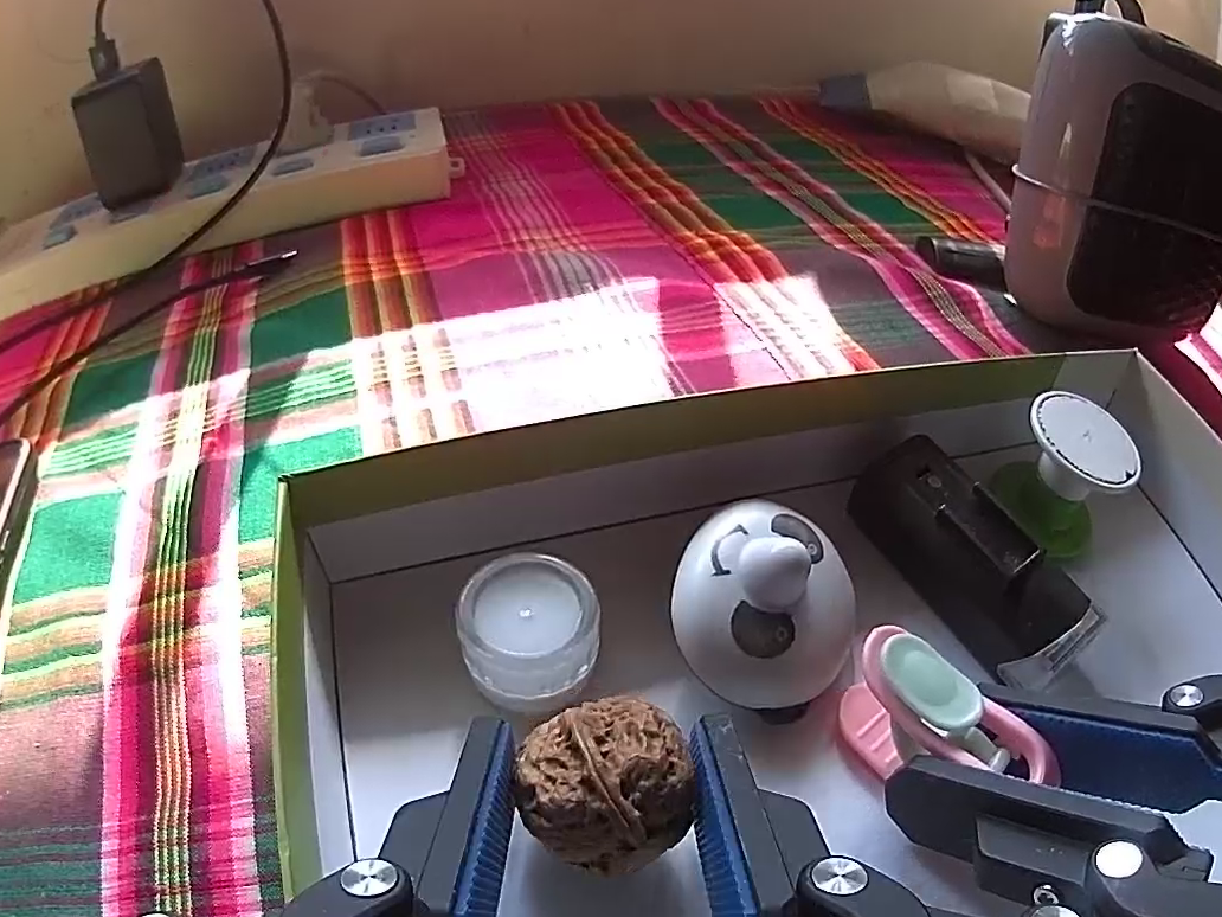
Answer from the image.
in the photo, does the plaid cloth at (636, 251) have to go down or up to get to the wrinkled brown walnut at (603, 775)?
Down
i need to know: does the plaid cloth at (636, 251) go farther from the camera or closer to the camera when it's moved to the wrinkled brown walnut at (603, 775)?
Closer
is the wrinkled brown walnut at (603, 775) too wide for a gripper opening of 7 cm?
No
